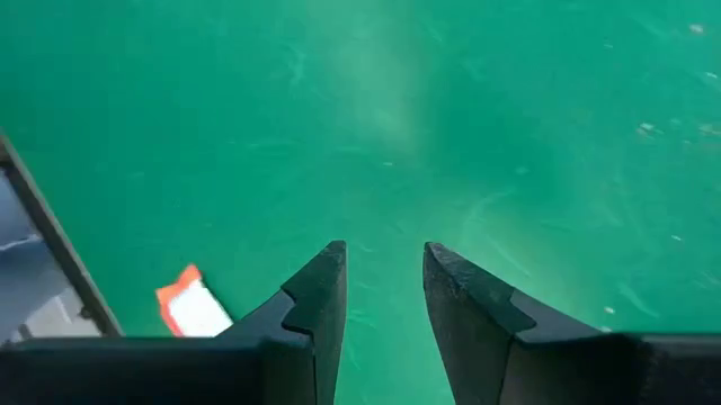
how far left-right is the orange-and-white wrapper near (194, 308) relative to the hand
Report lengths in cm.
left: 12.3 cm

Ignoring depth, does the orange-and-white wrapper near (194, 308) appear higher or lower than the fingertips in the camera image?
lower

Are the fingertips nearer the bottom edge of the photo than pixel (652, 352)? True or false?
false

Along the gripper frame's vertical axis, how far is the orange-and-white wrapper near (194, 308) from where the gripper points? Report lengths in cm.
down: 10.0 cm

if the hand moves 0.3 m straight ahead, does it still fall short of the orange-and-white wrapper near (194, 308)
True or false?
false

